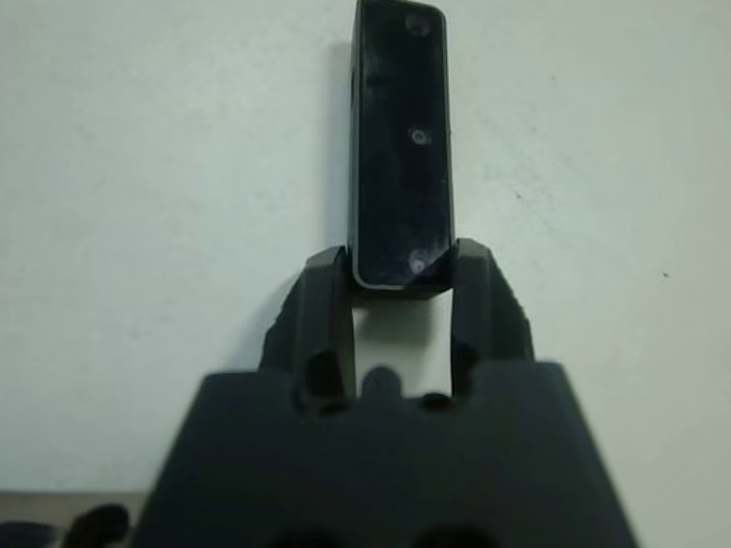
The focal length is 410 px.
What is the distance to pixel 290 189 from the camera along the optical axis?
5.64 inches

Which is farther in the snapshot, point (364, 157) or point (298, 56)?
point (298, 56)

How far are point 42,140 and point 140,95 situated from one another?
1.27 inches

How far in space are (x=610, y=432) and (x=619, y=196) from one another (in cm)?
9.0

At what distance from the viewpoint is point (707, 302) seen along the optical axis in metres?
0.155

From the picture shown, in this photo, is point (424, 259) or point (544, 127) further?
point (544, 127)

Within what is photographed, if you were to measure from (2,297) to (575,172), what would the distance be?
195 millimetres

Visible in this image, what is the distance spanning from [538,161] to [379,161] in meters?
0.075

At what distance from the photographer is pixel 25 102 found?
0.445ft

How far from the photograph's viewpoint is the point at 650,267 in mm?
154

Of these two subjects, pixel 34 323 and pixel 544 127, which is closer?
pixel 34 323

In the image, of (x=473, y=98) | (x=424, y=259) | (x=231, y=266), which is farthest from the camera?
(x=473, y=98)

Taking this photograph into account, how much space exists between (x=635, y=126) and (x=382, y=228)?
0.132 m

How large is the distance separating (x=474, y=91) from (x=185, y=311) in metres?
0.131

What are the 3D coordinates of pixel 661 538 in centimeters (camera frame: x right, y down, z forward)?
(10.1, 9.0, 13.3)

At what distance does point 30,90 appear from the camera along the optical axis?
0.137m

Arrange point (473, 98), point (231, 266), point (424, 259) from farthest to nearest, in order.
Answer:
point (473, 98), point (231, 266), point (424, 259)

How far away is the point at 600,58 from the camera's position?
0.571 feet

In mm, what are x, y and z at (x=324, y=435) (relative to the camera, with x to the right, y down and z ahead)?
(-5, 21, 55)

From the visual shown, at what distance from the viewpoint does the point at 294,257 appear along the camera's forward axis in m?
0.139

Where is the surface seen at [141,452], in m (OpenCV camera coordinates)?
(-0.063, 0.050, 0.121)

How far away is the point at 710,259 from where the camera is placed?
160 millimetres

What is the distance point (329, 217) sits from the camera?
5.65 inches
